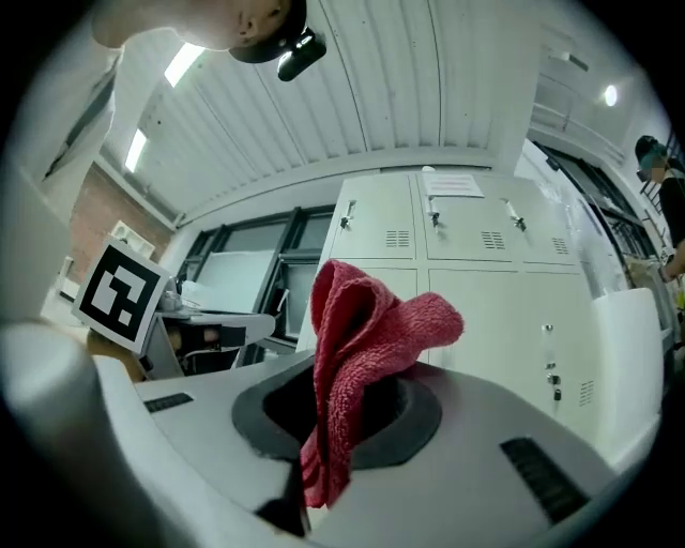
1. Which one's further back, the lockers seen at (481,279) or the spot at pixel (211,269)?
the spot at pixel (211,269)
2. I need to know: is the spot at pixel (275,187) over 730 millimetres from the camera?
yes
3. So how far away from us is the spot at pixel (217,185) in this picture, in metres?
2.038 metres
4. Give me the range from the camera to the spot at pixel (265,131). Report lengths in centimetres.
130.8 centimetres
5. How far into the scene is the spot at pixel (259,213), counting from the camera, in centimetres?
215.3 centimetres
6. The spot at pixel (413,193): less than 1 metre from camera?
yes
